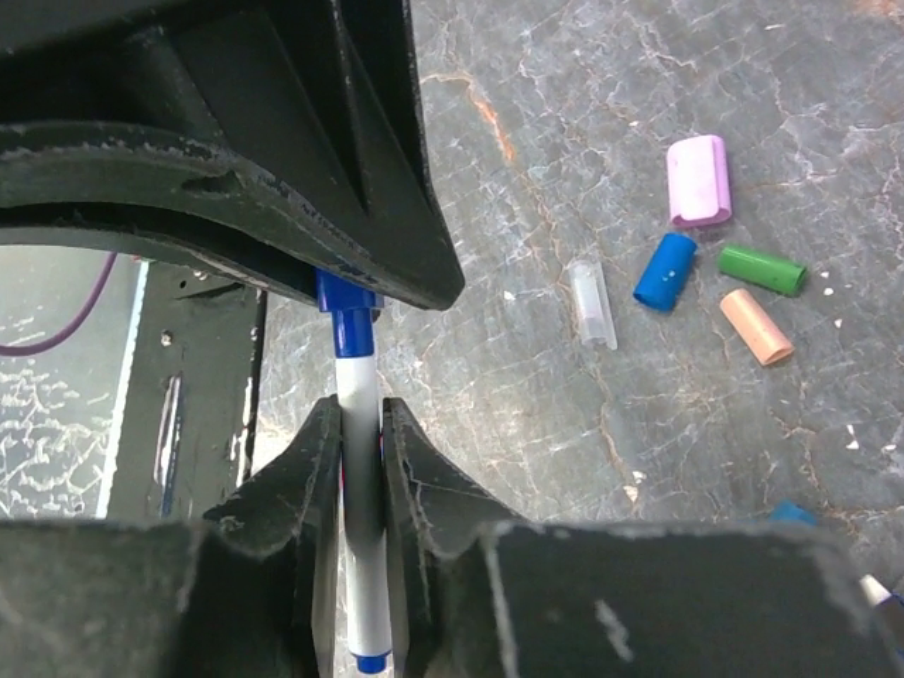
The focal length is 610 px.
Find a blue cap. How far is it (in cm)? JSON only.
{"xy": [665, 274], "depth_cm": 26.1}
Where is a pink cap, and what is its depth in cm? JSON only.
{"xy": [699, 184], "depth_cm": 26.2}
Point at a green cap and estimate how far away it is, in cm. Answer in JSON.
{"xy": [770, 271], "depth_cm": 24.3}
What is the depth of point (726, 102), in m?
0.284
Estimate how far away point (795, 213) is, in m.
0.254
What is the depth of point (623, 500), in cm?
25.3
